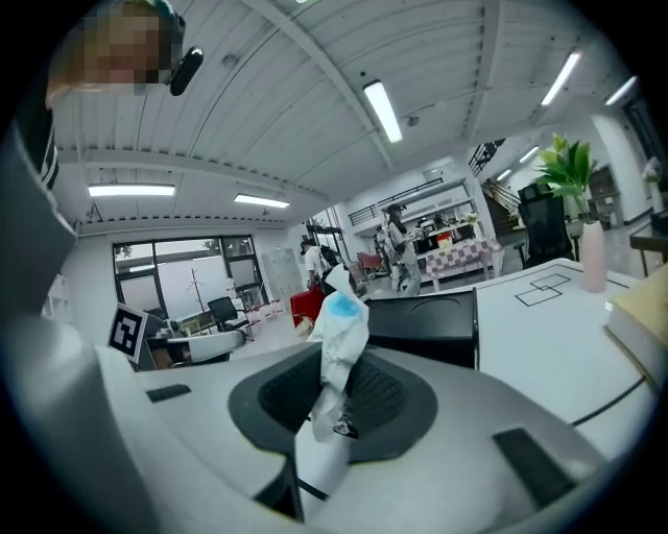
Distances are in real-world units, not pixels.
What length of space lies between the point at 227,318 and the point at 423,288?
13.751 ft

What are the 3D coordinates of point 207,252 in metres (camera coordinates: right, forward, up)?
(-3.416, 3.568, 0.292)

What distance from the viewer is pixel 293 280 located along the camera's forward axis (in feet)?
15.397

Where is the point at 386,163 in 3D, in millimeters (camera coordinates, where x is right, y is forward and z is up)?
(1249, 3229, 2372)

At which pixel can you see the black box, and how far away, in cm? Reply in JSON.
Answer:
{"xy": [423, 315], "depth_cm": 23.0}

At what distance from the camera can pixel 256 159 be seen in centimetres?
211.6

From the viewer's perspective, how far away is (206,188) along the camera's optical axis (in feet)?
7.375

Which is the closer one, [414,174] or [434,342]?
[434,342]

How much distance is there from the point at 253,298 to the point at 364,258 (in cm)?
379.7

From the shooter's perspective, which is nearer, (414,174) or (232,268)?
(232,268)

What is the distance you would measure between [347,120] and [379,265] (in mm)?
4147

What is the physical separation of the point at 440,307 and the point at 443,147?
174.86 inches

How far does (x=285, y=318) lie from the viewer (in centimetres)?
376.8

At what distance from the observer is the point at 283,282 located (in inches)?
172.60

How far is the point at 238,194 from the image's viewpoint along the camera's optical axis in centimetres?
237.7

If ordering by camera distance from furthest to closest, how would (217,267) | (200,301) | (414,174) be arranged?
1. (414,174)
2. (217,267)
3. (200,301)

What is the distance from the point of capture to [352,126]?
1.978 metres

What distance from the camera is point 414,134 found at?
2.334 m
